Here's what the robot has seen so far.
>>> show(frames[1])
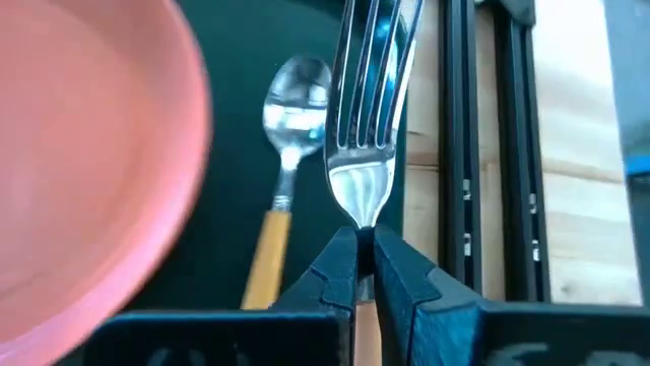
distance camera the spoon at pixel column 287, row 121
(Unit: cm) about 20.5cm
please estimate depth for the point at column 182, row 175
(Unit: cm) about 15.6cm
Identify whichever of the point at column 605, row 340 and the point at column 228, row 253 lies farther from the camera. the point at column 228, row 253
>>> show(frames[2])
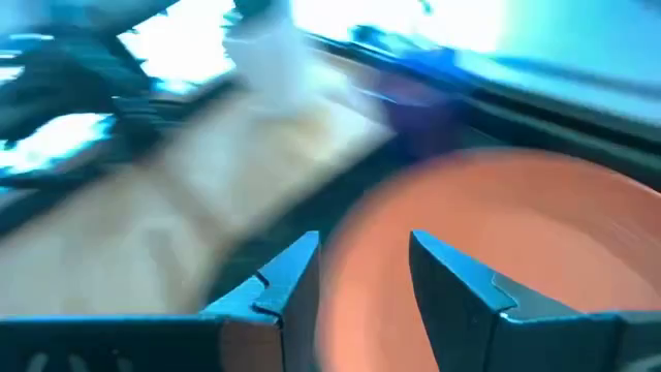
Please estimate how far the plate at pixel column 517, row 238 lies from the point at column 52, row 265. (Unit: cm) about 54.5cm
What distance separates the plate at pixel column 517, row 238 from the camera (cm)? about 26.0cm
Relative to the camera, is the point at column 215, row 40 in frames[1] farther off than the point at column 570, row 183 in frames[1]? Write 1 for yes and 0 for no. 0
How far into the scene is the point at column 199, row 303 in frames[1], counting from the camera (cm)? about 17.6cm
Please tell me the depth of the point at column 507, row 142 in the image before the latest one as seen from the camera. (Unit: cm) about 23.5cm
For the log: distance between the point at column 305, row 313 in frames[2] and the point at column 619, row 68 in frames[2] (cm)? about 49.8cm
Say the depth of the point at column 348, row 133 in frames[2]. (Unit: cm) about 43.5cm
